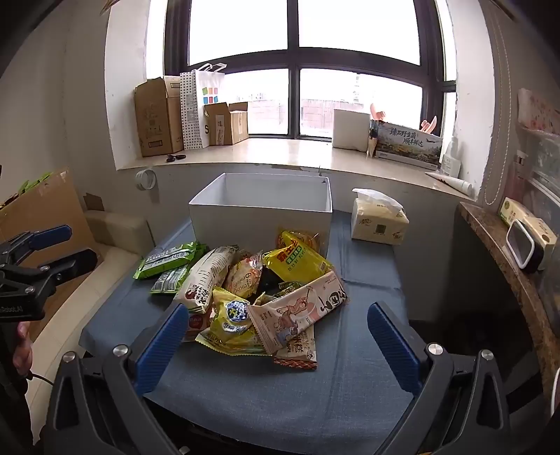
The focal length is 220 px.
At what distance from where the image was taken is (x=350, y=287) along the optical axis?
0.38 meters

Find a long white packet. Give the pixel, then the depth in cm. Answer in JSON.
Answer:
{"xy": [207, 276], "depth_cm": 31.8}

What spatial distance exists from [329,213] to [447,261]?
1.955ft

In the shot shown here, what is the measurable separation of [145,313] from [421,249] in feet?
2.63

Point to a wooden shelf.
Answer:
(505, 253)

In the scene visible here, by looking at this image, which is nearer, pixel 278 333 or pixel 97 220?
pixel 278 333

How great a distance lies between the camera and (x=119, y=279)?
2.473ft

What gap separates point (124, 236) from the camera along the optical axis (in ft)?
2.83

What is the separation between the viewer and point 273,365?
266 mm

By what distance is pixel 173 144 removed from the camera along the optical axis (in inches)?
33.53

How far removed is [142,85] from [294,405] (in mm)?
1257

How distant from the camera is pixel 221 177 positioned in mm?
553

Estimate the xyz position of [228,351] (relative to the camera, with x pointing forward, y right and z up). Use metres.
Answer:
(0.259, -0.064, -0.148)

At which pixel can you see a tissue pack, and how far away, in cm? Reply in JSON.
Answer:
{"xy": [379, 221], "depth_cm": 46.4}

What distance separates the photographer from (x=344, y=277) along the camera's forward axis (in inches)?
16.00

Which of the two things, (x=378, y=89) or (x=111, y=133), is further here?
(x=378, y=89)

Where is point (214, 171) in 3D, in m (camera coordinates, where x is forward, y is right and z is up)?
(0.670, -0.203, 0.235)

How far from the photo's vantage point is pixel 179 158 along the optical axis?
748mm

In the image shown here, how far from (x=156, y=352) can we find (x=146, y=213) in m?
0.99

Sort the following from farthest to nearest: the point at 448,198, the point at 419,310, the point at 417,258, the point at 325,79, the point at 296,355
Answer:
the point at 325,79 → the point at 419,310 → the point at 417,258 → the point at 448,198 → the point at 296,355

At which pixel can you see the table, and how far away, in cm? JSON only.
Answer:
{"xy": [350, 385], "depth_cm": 23.3}

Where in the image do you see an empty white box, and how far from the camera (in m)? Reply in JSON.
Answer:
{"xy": [266, 209], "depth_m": 0.390}

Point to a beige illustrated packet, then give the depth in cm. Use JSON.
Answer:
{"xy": [297, 311], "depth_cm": 29.3}
